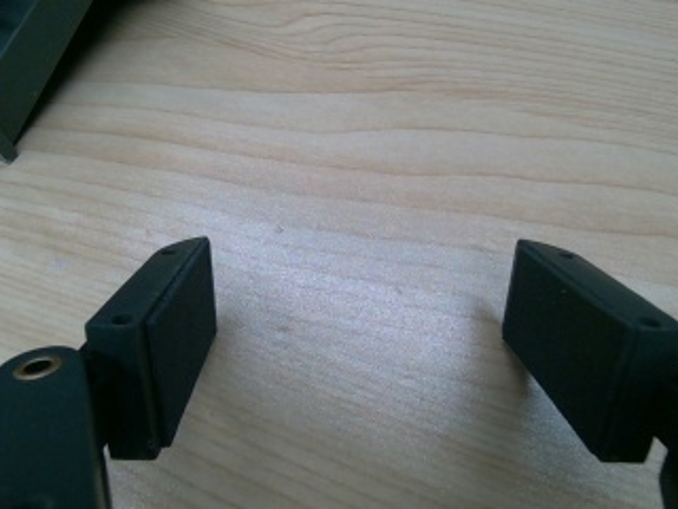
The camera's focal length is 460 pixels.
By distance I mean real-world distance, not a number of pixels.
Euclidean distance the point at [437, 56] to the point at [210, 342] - 11.6 centimetres.
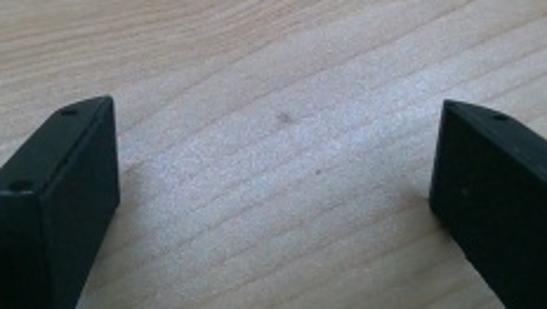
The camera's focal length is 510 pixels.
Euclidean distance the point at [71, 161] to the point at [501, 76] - 10.6 centimetres.
